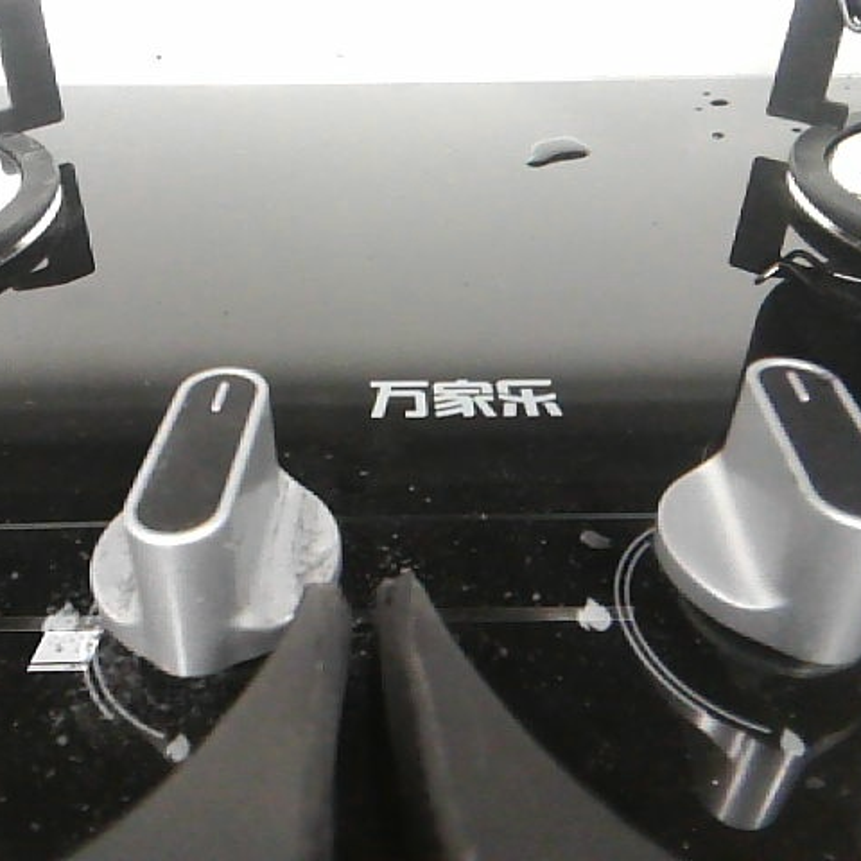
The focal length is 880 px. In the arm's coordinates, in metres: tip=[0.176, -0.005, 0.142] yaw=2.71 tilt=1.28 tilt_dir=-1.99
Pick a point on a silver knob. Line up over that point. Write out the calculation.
Silver knob: at (212, 521)
Spot straight below the gripper: (367, 791)
Offset right in the picture ≈ -0.021 m
Offset up in the picture ≈ 0.019 m
Picture right, in the arm's axes = (cos(yaw), sin(yaw)) = (cos(2.71), sin(2.71)) = (-0.908, 0.418)
Picture up, in the arm's axes = (-sin(yaw), cos(yaw)) = (-0.418, -0.908)
Move = offset right × picture right + offset up × picture up = -0.021 × (-0.908, 0.418) + 0.019 × (-0.418, -0.908) = (0.011, -0.026) m
New position = tip + move = (0.176, -0.005) + (0.011, -0.026) = (0.187, -0.031) m
Distance to move = √(0.011² + (-0.026)²) = 0.028 m
Lined up to begin with (within 0.02 m)? 0.028 ≥ 0.02, so no
